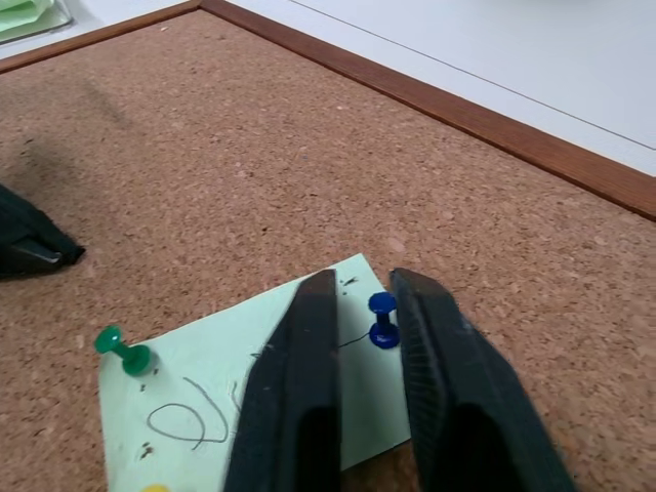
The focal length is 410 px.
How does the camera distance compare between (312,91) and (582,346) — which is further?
(312,91)

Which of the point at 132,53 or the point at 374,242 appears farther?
the point at 132,53

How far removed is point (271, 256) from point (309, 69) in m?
0.13

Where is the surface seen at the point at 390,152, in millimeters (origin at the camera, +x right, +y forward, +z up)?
(25, 154, 36)

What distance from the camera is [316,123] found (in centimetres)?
17.2

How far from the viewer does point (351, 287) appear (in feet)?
0.37

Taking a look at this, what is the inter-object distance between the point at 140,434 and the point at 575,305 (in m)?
0.11

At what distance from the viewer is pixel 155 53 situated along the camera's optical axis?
24.1cm

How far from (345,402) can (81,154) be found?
155 mm

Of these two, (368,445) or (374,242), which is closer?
(368,445)

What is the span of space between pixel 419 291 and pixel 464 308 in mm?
27

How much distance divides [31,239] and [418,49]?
21.8cm

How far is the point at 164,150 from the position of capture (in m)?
0.17

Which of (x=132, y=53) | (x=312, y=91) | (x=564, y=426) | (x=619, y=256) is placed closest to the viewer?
(x=564, y=426)

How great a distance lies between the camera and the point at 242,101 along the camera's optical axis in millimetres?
190

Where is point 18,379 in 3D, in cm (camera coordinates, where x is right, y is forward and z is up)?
(-7.8, 10.2, -3.4)

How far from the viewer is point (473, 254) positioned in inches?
4.61

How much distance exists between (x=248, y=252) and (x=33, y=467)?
0.07m

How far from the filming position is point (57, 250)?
124mm

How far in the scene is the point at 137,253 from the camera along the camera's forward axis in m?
0.13

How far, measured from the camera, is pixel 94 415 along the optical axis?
0.09 metres

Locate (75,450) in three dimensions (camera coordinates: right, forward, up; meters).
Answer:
(-0.055, 0.089, -0.045)

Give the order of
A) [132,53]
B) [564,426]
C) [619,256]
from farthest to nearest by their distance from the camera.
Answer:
1. [132,53]
2. [619,256]
3. [564,426]
